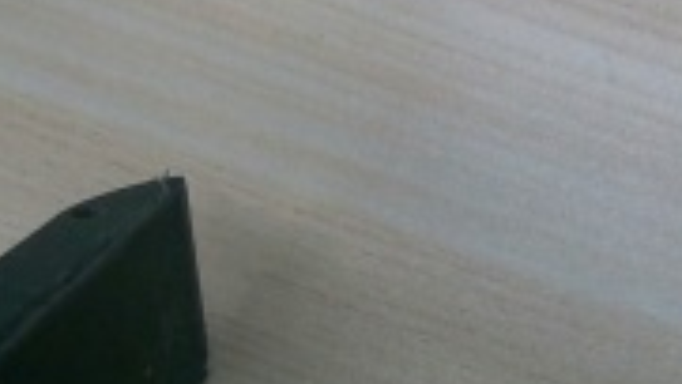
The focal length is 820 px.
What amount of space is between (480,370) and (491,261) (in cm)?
1.4

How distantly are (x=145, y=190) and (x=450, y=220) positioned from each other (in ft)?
0.13

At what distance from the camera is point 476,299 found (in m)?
0.10

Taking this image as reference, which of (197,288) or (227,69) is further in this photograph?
(227,69)

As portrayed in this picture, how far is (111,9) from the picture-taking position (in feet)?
0.43

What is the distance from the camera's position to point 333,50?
11.9cm

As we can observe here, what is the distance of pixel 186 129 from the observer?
118 mm

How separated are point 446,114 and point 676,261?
0.04 meters

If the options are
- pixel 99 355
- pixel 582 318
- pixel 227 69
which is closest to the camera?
pixel 99 355

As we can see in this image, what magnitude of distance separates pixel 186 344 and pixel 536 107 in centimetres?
5.4

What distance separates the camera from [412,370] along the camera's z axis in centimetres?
9.8

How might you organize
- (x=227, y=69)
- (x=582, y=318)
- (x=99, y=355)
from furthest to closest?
(x=227, y=69) > (x=582, y=318) > (x=99, y=355)

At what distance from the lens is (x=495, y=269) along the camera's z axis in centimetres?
10.1

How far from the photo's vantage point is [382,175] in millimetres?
110

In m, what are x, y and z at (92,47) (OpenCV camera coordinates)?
(-0.035, -0.021, 0.128)

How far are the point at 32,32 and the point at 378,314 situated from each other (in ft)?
0.23

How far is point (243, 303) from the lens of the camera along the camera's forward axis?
106mm

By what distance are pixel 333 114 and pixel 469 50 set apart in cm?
2.1

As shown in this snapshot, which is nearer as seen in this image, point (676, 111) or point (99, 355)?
point (99, 355)

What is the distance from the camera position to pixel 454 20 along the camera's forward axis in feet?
0.39

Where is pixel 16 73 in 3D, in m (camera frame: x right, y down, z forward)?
(-0.045, -0.017, 0.128)

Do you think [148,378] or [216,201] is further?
[216,201]

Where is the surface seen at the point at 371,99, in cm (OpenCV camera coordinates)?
(0.5, -1.3, 11.5)
